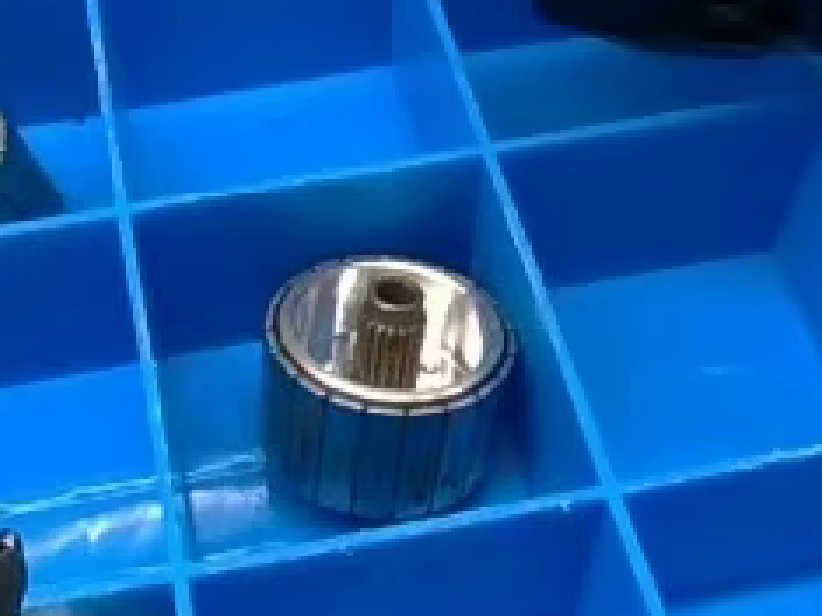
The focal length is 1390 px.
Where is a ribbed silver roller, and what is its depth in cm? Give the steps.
Position in the image: (386, 351)
Endpoints: (264, 390), (505, 390)
Size in pixels = 505 - 264 = 241 px
True size ~ 3.2 cm
Depth = focal length * true size / size in pixels = 1390 * 3.2 / 241 = 18.5 cm
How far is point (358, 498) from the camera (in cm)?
18.8
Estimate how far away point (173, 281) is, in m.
0.20
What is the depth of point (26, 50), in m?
0.23
